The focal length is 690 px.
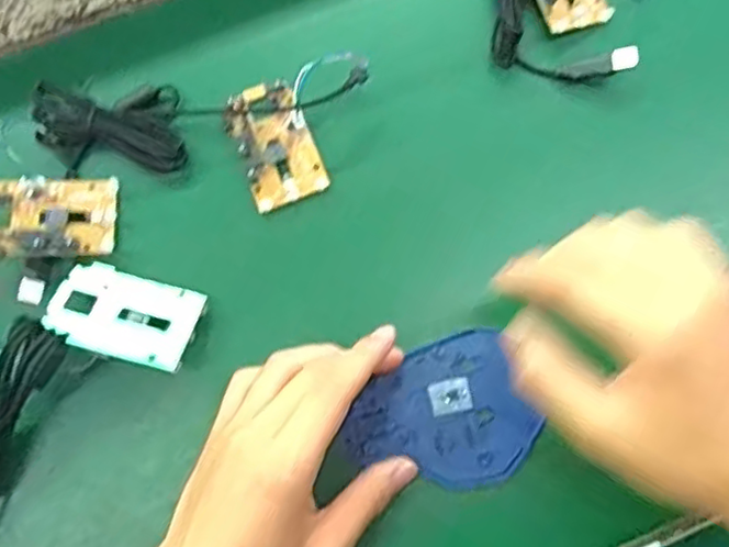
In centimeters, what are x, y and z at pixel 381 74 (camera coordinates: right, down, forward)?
(1.1, -12.7, 42.5)

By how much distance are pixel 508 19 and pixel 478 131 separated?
0.238 feet

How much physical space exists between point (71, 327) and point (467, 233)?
0.769 feet

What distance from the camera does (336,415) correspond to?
13.22 inches

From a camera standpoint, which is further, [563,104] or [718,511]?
[563,104]

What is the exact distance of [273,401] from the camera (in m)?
0.352

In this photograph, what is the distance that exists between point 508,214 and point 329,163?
11.8 centimetres

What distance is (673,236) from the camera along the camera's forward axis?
0.303 meters

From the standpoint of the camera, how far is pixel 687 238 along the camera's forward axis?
0.993ft

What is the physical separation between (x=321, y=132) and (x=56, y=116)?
0.167 metres

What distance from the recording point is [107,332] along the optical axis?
38.9 centimetres

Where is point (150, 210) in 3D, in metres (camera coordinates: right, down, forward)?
(-0.129, -0.040, 0.423)

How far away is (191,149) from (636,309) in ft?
0.902

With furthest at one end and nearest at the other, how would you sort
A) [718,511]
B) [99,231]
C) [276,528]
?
[99,231]
[276,528]
[718,511]

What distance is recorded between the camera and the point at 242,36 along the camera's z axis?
44.0 centimetres

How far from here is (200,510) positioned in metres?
0.344

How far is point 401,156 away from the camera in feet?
1.400

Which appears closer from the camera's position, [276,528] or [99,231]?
[276,528]

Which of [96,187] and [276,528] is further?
[96,187]

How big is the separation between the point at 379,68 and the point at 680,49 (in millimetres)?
194

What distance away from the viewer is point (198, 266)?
0.419m

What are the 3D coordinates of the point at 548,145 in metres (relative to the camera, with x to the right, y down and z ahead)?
(0.117, -0.082, 0.429)

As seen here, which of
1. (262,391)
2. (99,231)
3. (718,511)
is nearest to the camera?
(718,511)
